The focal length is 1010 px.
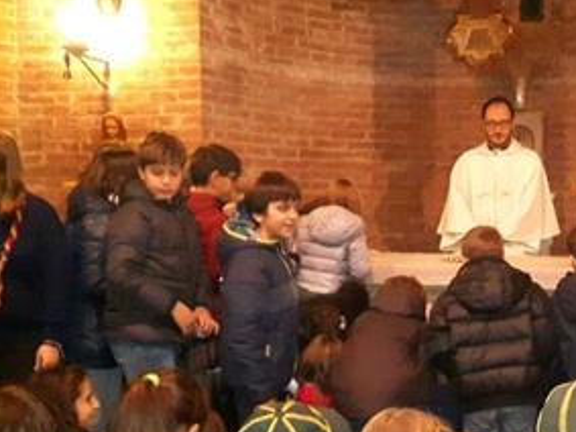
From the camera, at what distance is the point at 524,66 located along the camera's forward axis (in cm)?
990

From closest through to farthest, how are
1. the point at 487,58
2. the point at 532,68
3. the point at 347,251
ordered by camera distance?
the point at 347,251
the point at 487,58
the point at 532,68

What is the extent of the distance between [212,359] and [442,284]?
4.25 feet

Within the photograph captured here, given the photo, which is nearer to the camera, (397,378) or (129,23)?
(397,378)

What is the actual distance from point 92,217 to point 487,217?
10.5ft

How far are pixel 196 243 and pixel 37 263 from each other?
2.38ft

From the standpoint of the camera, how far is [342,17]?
393 inches

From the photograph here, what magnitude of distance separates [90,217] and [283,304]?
3.86ft

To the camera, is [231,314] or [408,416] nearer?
[408,416]

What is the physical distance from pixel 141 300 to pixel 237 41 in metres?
4.44

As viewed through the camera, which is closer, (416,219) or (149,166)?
(149,166)

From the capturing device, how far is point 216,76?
8.43 metres

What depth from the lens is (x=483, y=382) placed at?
13.4 ft

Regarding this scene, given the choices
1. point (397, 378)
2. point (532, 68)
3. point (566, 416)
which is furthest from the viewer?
point (532, 68)

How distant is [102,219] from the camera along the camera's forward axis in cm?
513

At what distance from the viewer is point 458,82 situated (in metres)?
10.5

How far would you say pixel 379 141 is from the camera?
33.6 feet

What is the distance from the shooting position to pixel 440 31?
10.5 metres

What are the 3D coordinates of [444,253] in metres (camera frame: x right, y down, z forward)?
(1.01, 0.24, 6.52)

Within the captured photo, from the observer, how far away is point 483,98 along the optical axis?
34.3ft

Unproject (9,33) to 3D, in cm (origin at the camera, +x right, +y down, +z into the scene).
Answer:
(-229, -151, 879)

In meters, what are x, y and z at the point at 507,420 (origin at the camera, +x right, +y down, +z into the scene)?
(0.92, 0.86, 4.19)

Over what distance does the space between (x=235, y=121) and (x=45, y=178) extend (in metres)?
1.64
